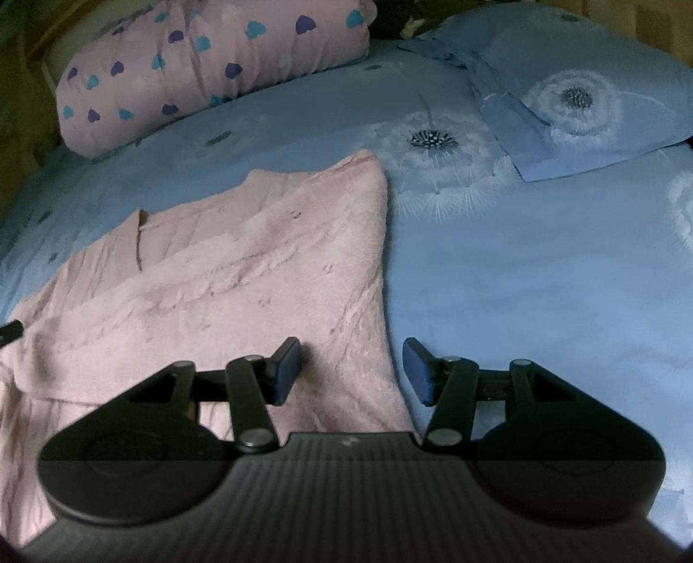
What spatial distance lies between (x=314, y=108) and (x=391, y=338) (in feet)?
1.430

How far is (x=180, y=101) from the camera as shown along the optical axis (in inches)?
23.52

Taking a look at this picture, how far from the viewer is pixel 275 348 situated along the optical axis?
0.172 meters

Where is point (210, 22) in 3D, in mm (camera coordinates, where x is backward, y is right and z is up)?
(-482, -305, 537)

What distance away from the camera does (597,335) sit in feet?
0.454

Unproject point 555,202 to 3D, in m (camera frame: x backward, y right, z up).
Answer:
(-0.207, 0.158, 0.054)

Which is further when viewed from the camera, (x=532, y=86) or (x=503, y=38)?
(x=503, y=38)

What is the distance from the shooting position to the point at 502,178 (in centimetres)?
24.1

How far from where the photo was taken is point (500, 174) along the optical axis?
24.4cm

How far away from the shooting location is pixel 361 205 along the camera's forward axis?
0.733ft

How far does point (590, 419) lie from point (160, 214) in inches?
15.99

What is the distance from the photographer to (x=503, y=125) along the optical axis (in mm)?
292

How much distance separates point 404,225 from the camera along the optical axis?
0.227 m

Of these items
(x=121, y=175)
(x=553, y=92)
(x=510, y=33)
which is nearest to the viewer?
(x=553, y=92)

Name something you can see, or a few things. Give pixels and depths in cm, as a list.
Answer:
- blue dandelion-print pillow (585, 91): 23.4 cm
- sweater (243, 277): 21.7 cm

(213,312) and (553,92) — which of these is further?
(553,92)

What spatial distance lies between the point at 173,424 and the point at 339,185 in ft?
0.730

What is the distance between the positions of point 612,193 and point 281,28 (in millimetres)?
648
